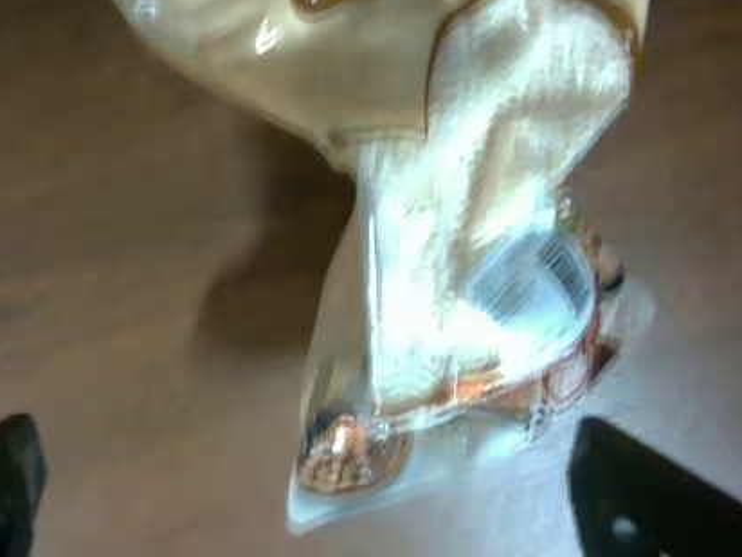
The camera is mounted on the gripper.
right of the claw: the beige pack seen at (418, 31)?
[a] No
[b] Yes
b

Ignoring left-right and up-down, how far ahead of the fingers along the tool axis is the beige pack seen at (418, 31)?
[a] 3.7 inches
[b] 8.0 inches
a

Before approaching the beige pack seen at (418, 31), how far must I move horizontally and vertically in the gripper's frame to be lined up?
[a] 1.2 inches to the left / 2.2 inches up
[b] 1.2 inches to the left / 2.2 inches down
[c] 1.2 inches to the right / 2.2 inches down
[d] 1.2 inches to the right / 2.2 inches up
d

